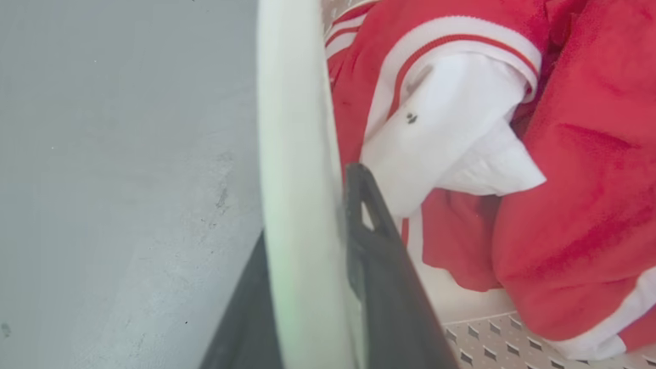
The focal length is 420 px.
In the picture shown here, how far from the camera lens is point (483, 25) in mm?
169

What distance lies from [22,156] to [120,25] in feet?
0.534

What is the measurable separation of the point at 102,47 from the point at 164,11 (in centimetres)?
7.2

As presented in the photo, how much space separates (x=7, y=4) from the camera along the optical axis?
409mm

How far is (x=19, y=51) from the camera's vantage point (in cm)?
41.2

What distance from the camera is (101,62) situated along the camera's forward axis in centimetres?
41.4

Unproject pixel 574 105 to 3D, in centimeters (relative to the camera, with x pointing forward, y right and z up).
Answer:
(18.8, 11.5, 3.7)

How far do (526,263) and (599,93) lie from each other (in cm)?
9.5

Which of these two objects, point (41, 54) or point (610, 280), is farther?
point (41, 54)

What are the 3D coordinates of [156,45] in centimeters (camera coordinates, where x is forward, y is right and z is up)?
(41.0, -17.2, 14.0)

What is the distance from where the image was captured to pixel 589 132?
0.192m

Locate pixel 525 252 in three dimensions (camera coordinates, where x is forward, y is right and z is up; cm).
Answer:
(22.1, 10.5, -3.6)

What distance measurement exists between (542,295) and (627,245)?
0.050m

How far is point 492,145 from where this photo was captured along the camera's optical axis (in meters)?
0.169

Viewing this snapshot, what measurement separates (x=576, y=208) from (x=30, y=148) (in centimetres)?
47.3

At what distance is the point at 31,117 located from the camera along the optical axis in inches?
16.33

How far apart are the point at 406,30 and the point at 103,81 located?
0.348m

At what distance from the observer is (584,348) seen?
0.225m

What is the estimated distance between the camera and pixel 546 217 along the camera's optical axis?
8.34 inches

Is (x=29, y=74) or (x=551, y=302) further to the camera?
(x=29, y=74)
